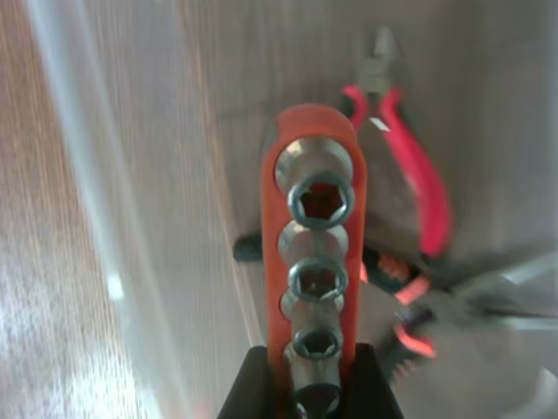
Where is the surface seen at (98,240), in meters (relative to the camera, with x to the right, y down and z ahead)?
(-0.090, 0.016, 0.221)

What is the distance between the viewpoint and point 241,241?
0.698ft

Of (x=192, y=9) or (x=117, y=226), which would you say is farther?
(x=117, y=226)

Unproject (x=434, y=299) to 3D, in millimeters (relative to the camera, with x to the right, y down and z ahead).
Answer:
(79, 46, 215)

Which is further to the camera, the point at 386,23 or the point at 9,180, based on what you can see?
the point at 9,180

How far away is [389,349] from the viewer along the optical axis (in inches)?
8.72

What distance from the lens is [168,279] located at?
222 millimetres

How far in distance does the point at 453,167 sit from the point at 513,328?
0.299 feet

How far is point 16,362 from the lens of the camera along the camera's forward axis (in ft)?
0.781

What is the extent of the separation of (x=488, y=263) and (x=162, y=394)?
0.185 metres

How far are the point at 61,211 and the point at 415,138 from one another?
17.7 centimetres

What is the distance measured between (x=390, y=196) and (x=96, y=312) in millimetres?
162

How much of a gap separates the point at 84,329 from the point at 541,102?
254 millimetres

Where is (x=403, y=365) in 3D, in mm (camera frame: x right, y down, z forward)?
(66, 82, 224)

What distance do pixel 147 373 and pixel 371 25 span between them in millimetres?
209

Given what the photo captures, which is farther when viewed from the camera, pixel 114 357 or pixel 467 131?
pixel 114 357

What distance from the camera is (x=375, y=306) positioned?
8.56 inches

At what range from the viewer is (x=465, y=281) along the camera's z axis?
212 millimetres

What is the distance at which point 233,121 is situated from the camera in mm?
204

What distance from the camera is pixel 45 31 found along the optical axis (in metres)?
0.202

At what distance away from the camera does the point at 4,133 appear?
21.3cm
